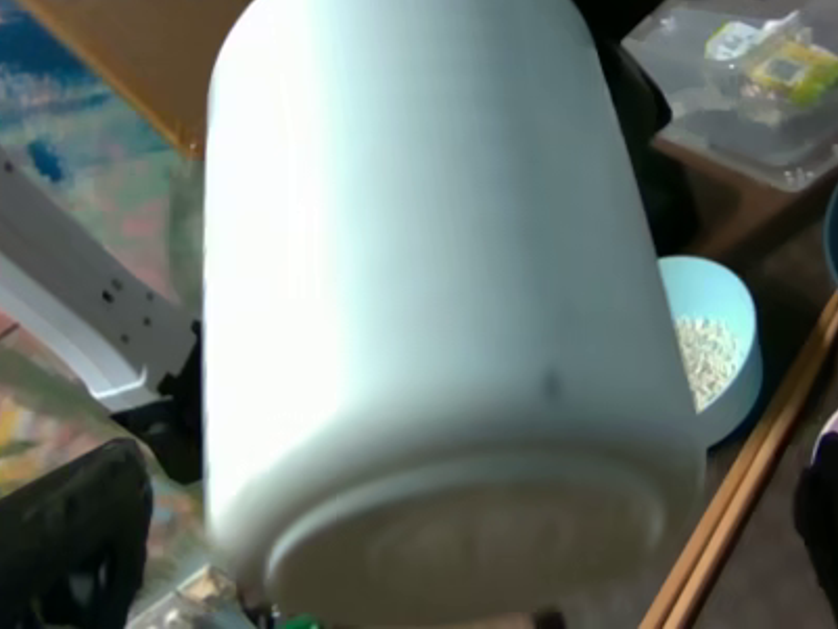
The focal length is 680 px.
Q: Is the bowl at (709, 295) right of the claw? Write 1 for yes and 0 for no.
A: 1
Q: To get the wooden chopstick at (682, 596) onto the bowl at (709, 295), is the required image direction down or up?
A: up
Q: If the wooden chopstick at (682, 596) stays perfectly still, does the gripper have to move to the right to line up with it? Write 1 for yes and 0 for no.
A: 1
